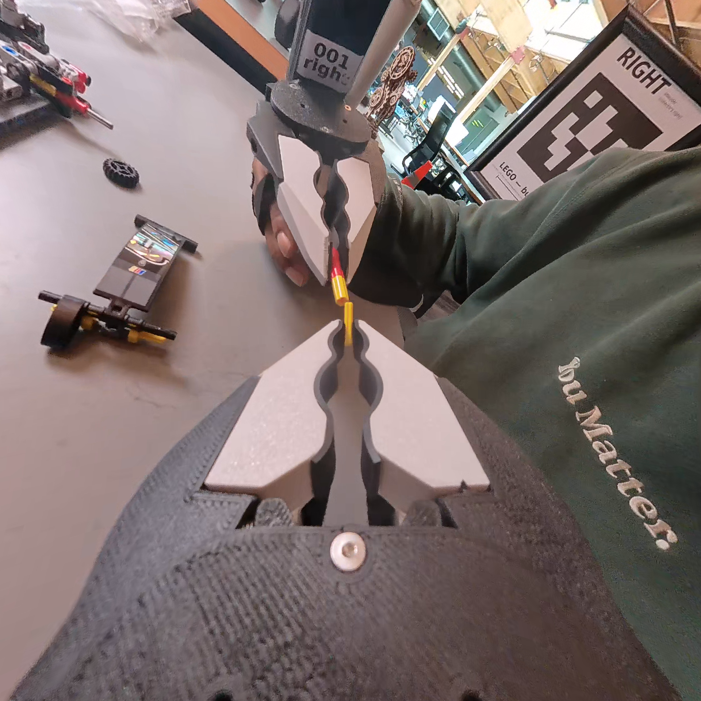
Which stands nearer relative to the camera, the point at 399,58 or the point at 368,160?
the point at 368,160

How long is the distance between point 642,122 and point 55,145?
78.0 cm

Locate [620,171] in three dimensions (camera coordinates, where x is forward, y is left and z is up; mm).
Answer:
(281, -258, 171)

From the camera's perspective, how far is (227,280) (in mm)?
233

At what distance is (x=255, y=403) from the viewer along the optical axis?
86 mm

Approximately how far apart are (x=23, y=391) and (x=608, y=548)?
0.307m

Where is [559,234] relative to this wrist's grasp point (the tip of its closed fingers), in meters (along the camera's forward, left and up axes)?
(0.146, -0.212, 0.104)

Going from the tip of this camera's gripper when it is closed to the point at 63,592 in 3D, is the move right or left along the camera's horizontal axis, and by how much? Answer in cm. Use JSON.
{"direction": "left", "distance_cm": 10.2}

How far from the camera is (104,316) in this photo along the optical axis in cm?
14.5

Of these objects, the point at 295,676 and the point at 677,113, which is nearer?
the point at 295,676

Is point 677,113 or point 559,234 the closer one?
point 559,234

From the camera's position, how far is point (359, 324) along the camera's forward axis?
12.6cm

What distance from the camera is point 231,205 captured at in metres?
0.287

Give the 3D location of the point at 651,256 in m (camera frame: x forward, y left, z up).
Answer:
(0.239, -0.245, 0.077)

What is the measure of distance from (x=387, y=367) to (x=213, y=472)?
0.196 ft

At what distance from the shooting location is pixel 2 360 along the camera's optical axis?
4.96 inches

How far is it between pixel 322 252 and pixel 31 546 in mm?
170

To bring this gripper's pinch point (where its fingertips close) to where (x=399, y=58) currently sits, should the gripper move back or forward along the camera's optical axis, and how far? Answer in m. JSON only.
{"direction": "forward", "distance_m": 0.373}

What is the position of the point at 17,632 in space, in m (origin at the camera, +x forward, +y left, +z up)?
(0.094, 0.107, -0.090)

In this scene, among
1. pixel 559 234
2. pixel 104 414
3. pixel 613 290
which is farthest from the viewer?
pixel 559 234

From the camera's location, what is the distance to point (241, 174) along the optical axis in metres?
0.330

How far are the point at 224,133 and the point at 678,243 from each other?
466 millimetres

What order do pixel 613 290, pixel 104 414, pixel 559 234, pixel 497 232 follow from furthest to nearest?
pixel 497 232, pixel 559 234, pixel 613 290, pixel 104 414

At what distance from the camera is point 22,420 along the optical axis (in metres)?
0.121

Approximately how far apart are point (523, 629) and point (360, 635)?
23 mm

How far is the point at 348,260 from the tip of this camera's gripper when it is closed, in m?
0.041

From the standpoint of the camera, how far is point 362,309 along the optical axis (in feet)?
1.114
